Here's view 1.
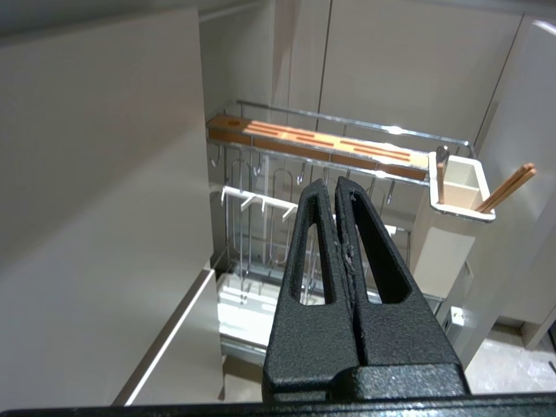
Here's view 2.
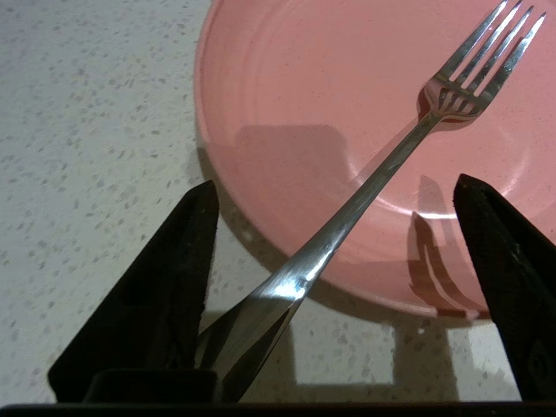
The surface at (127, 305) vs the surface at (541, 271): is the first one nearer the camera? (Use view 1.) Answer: yes
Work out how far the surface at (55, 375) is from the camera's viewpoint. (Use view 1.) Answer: 12 in
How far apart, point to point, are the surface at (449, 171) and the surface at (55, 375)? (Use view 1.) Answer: 21 in
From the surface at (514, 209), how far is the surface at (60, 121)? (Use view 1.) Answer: 19 in
